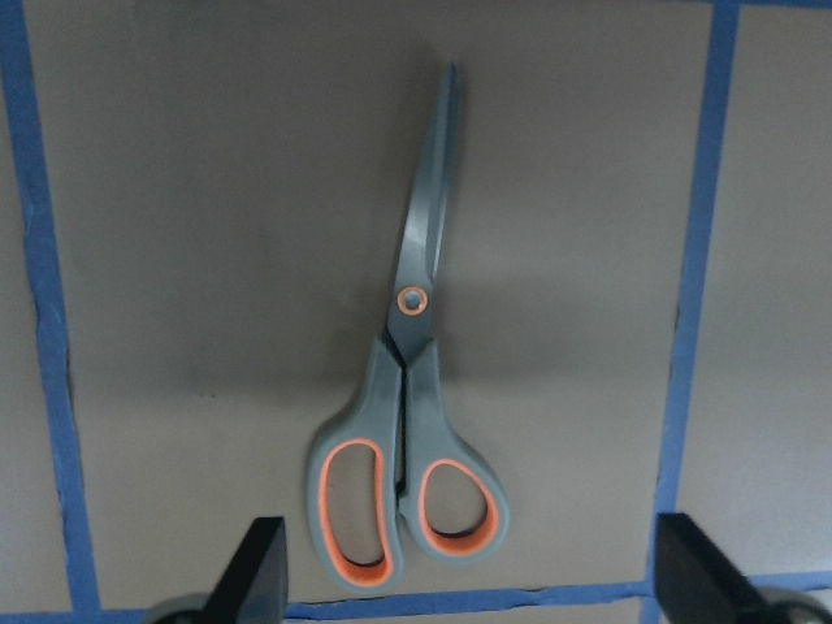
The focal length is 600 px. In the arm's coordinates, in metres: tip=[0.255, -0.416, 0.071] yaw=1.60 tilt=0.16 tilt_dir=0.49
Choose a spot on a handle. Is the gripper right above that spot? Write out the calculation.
Handle: at (368, 425)
Where the gripper would land: (439, 424)
Gap right in the image ≈ -0.026 m
Gap up in the image ≈ 0.001 m
Image right, in the arm's axes = (cos(yaw), sin(yaw)) = (cos(1.60), sin(1.60)) = (-0.029, 1.000)
Image up, in the arm's axes = (-sin(yaw), cos(yaw)) = (-1.000, -0.029)
Move = gap right × image right + gap up × image up = -0.026 × (-0.029, 1.000) + 0.001 × (-1.000, -0.029) = (0.000, -0.026) m
New position = tip + move = (0.255, -0.416) + (0.000, -0.026) = (0.255, -0.442) m
Length of the move = √(0.000² + (-0.026)²) = 0.026 m
Lined up (within 0.02 m)? 0.026 ≥ 0.02, so no
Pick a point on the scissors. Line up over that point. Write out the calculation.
Scissors: at (399, 395)
Where the gripper would land: (439, 424)
Gap right in the image ≈ -0.015 m
Gap up in the image ≈ 0.011 m
Image right, in the arm's axes = (cos(yaw), sin(yaw)) = (cos(1.60), sin(1.60)) = (-0.029, 1.000)
Image up, in the arm's axes = (-sin(yaw), cos(yaw)) = (-1.000, -0.029)
Move = gap right × image right + gap up × image up = -0.015 × (-0.029, 1.000) + 0.011 × (-1.000, -0.029) = (-0.011, -0.015) m
New position = tip + move = (0.255, -0.416) + (-0.011, -0.015) = (0.244, -0.431) m
Length of the move = √((-0.011)² + (-0.015)²) = 0.019 m
Lined up already (within 0.02 m)? 0.019 < 0.02, so yes
